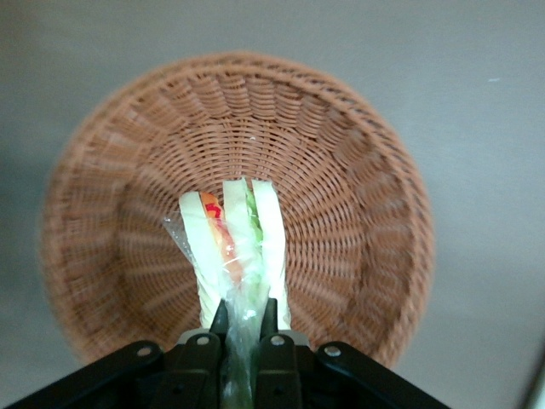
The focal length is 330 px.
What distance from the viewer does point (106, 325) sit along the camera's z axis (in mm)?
275

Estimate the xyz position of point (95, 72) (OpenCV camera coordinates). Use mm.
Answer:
(-153, -117, 281)

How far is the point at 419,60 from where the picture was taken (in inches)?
10.98

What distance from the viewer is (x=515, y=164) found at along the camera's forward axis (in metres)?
0.290

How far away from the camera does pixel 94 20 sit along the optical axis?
0.903 feet

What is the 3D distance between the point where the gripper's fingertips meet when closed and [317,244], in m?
0.132

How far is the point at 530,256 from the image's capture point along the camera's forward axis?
0.988ft

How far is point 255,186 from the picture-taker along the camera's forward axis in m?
0.197

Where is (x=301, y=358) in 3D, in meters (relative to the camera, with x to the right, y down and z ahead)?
(0.009, 0.052, 0.114)

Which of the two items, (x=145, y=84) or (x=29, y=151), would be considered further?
(x=29, y=151)

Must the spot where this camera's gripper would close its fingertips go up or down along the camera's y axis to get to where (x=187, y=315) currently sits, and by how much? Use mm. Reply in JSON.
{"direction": "down", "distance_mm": 44}

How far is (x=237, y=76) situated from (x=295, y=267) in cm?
16.2

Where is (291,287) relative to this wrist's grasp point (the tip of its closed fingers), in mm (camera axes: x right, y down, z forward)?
(27, 17, 129)

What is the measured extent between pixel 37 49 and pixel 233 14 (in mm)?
169

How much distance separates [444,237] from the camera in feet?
0.982

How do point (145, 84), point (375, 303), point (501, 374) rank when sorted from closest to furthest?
point (145, 84) → point (375, 303) → point (501, 374)

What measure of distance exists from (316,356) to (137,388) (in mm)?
58

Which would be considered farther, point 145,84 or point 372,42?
point 372,42

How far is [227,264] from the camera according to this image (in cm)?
16.9

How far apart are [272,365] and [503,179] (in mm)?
290

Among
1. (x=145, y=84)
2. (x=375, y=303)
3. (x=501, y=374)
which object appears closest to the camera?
(x=145, y=84)

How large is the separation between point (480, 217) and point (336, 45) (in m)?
0.199

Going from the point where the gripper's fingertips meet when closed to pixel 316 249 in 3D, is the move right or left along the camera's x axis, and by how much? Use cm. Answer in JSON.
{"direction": "right", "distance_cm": 4.8}

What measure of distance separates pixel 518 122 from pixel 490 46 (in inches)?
2.71

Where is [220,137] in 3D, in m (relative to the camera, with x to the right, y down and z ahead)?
(-0.046, -0.060, 0.276)

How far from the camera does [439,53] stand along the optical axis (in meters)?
0.278

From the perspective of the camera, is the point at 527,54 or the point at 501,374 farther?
the point at 501,374
